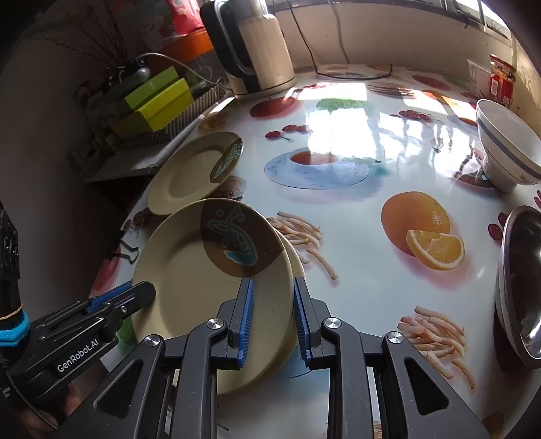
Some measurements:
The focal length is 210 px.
quick check: the spot at 98,209 or the table at 355,270 closer to cam? Reply in plain English. Closer: the table at 355,270
How far off is the spot at 284,69 from whoever took this picture in inches? Reply in plain English. 12.8 in, roughly.
Estimate the camera's range to the spot at 357,377. Give it in inches. Reply in plain English. It's 1.9 in away.
How far from the camera would you say the spot at 392,253 is in inches? Reply in plain English. It's roughly 5.2 in from the lens.
closer one? the spot at 348,337 / the spot at 406,130
Reply in plain English. The spot at 348,337 is in front.
Would you say the spot at 267,262 sits under 2 in away from the camera? (Y/N) N
Estimate the real-world distance between the spot at 348,337 and the spot at 267,262. Give it in inches. Reply in plain English. About 2.7 in apart.
